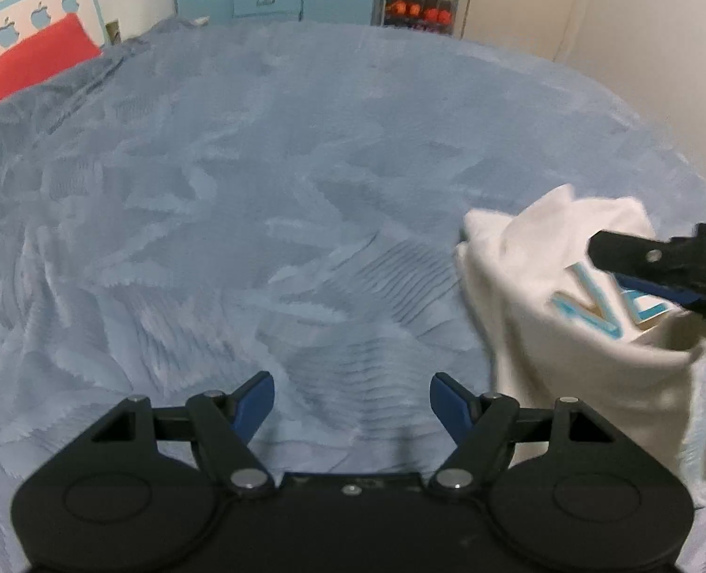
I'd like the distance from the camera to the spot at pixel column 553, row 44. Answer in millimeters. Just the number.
1620
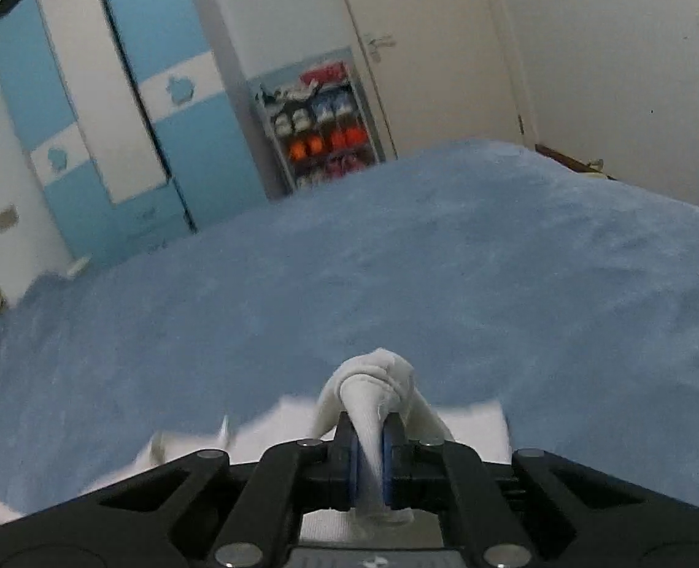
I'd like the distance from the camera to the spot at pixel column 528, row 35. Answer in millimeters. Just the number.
1853
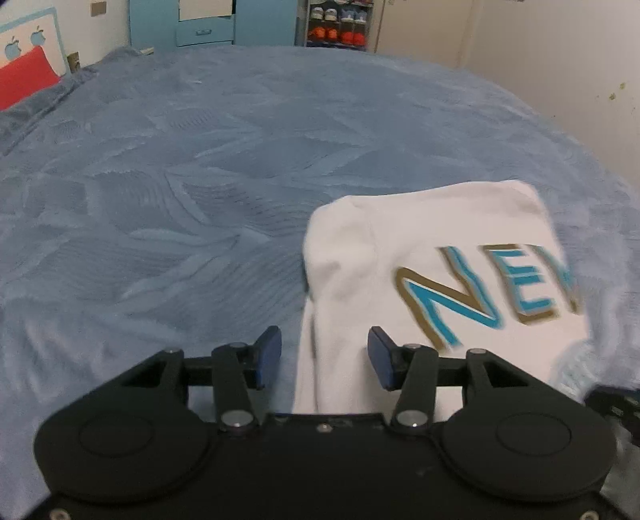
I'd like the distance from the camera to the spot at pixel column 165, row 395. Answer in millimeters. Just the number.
64
